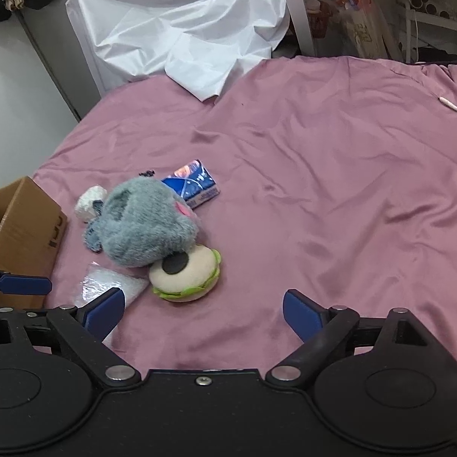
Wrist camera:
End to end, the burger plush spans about 6.5 centimeters.
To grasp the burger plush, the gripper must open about 4.1 centimeters.
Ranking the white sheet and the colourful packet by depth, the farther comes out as the white sheet.
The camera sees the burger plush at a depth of 22.6 centimeters.
